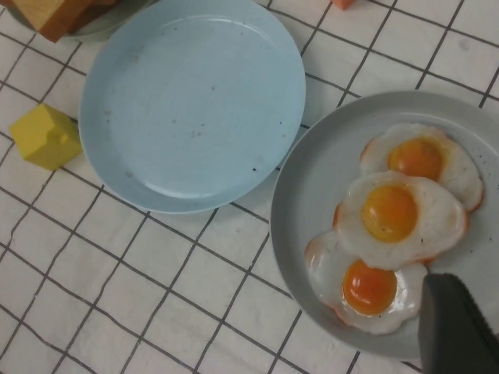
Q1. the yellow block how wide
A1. Just about 0.048 metres.

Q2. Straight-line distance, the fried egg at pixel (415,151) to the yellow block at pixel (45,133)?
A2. Approximately 0.284 metres.

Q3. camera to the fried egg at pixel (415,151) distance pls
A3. Approximately 0.336 metres.

